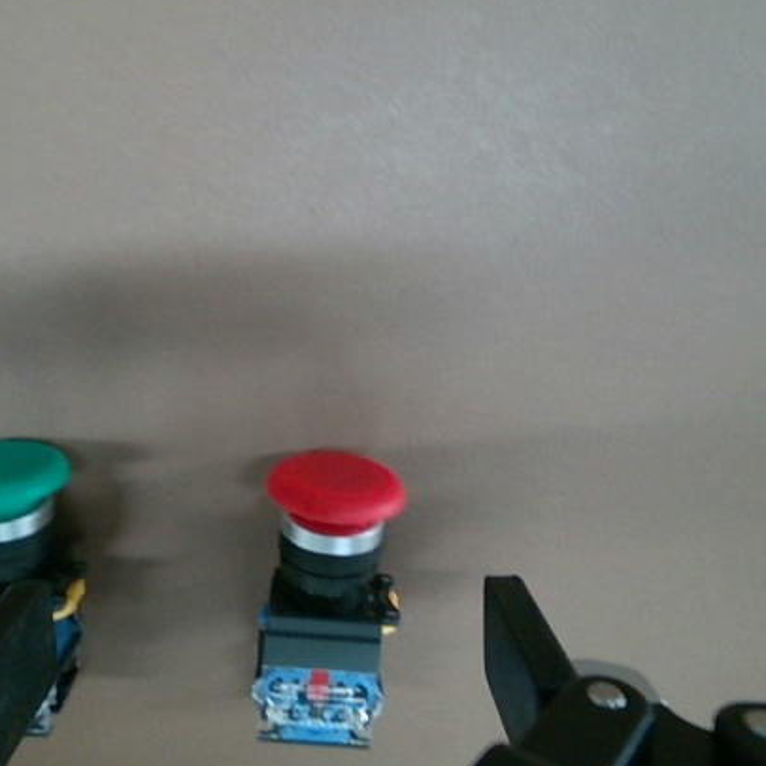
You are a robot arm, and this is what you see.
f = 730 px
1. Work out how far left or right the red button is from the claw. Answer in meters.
Around 0.017 m to the right.
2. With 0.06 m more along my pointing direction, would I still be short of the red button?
No.
